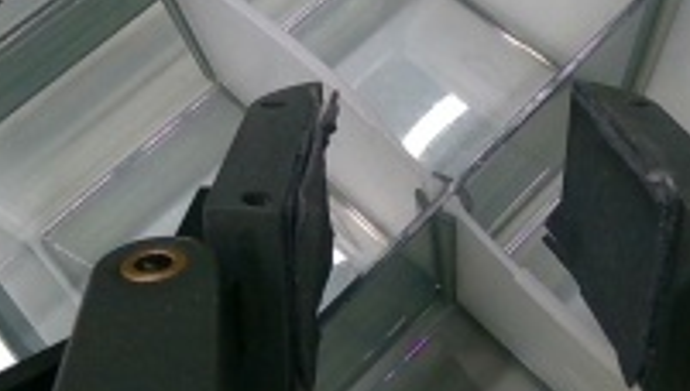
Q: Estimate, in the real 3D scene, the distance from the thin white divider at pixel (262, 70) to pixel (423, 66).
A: 4.4 cm
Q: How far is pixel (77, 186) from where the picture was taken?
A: 14.7 cm
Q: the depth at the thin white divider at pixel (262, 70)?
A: 11.4 cm
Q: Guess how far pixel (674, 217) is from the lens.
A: 6.2 cm
